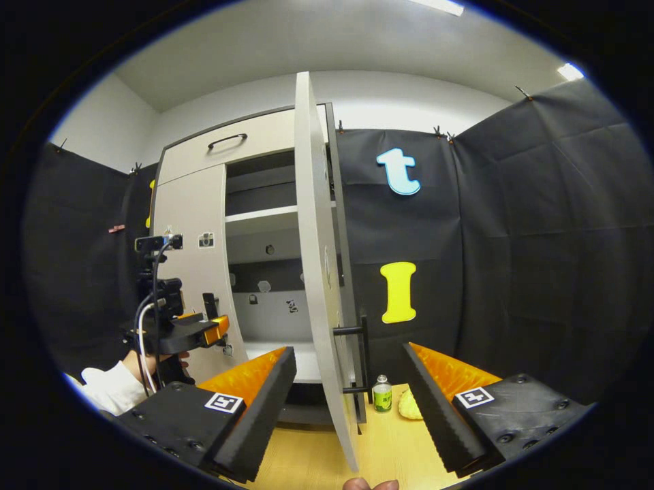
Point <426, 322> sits 92.8 centimeters from the camera.
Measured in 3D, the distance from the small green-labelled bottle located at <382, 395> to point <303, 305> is 45.9 centimeters.
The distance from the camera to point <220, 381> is 8.6 centimeters.
